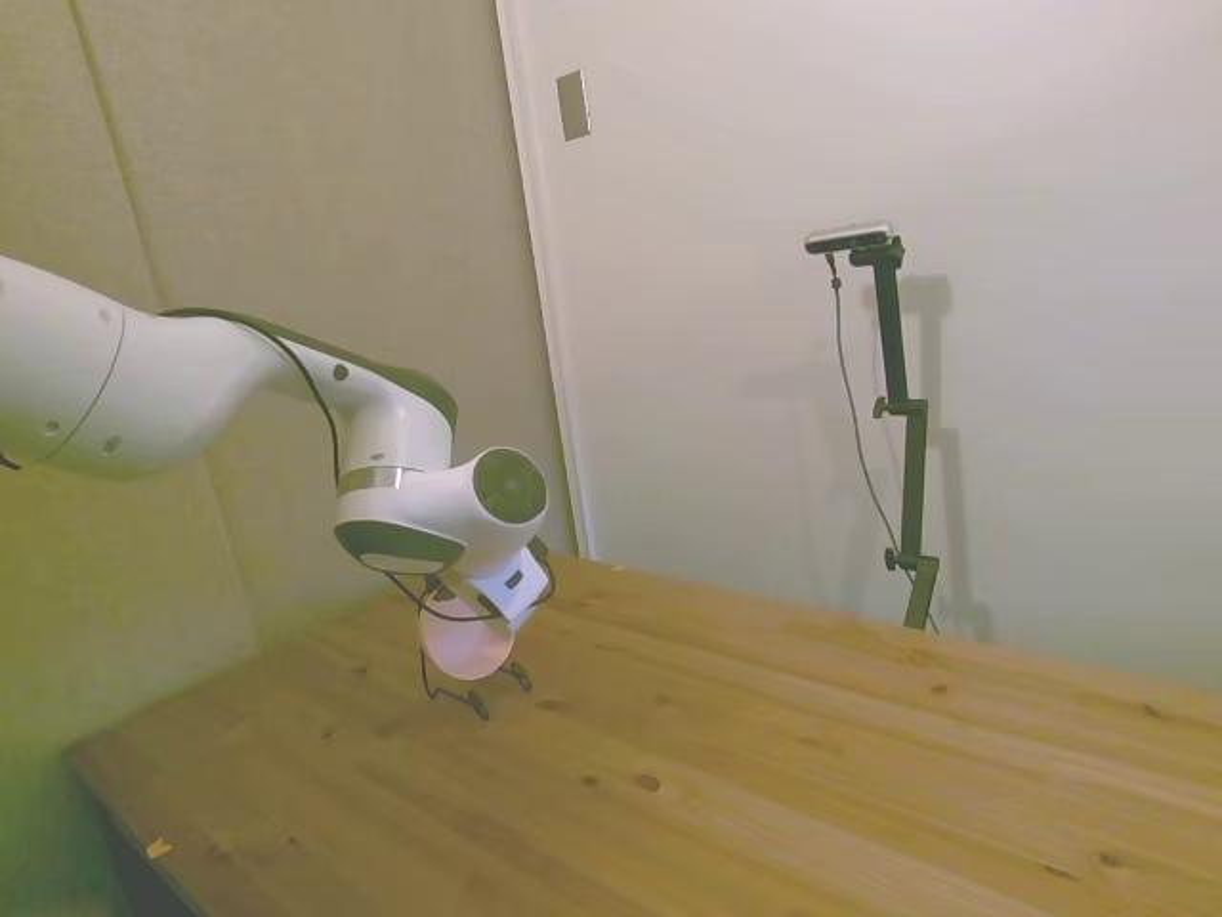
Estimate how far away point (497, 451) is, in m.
0.638
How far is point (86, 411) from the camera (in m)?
0.432
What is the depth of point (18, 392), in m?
0.408
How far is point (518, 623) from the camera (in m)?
0.775
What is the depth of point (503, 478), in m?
0.628
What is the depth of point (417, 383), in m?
0.669
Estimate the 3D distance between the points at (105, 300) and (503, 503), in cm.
30.3
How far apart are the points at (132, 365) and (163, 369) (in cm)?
1.8
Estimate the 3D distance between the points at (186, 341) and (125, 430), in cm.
7.3
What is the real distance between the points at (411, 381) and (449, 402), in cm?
4.2
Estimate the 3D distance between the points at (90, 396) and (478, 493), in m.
0.272
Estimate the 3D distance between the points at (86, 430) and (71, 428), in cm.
0.7
